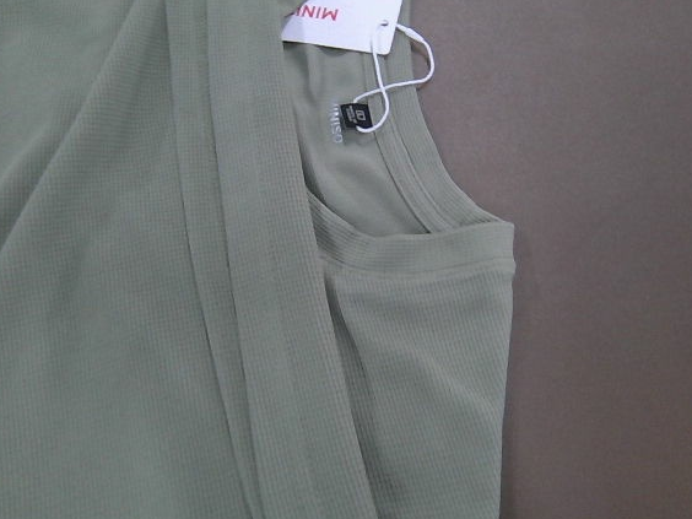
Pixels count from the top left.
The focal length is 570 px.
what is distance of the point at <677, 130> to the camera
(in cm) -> 28.1 centimeters
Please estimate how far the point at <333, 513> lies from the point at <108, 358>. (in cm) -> 11.8 centimeters
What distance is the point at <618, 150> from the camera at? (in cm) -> 27.8 centimeters
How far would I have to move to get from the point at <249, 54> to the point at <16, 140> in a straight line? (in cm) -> 12.7 centimeters
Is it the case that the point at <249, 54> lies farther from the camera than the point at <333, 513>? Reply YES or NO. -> YES
